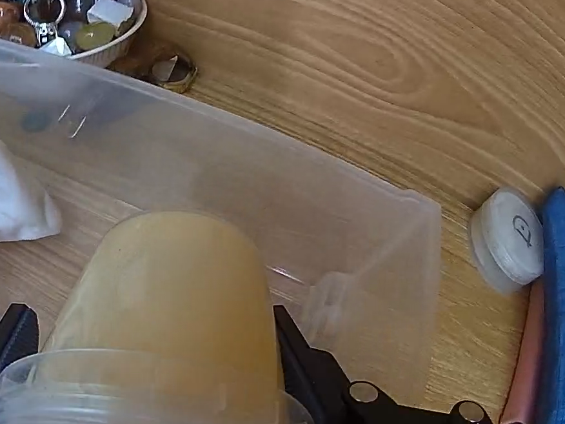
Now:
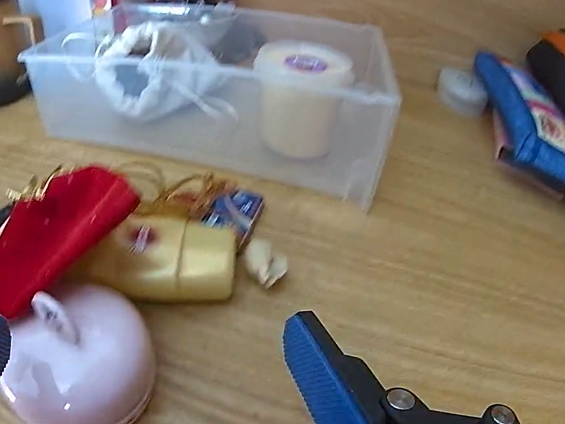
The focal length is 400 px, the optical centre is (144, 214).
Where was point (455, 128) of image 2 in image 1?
[474, 340]
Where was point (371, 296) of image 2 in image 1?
out of view
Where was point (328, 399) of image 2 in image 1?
on the gripper
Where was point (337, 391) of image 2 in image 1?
on the gripper
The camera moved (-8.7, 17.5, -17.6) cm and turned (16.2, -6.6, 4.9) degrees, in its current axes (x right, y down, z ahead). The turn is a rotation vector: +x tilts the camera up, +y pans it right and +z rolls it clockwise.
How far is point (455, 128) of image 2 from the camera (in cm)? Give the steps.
Same point in image 1: (474, 340)
Lens distortion: too large to triangulate
Depth ~ 28.9 cm
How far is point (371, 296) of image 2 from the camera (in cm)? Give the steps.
Same point in image 1: out of view, so can't triangulate
Depth ~ 17.6 cm
